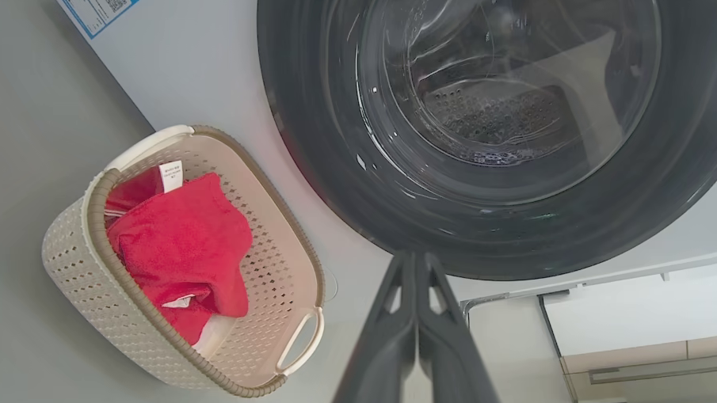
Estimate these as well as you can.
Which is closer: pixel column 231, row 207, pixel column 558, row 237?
Pixel column 558, row 237.

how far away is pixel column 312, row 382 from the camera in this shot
About 706 millimeters.

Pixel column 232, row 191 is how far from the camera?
About 460 millimeters.

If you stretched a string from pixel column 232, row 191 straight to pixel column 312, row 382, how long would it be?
About 425 millimeters.

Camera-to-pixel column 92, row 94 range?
About 456 millimeters.

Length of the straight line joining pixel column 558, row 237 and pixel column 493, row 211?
About 72 millimeters.

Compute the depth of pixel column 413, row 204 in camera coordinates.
About 441 millimeters.

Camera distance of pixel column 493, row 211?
About 418 millimeters.

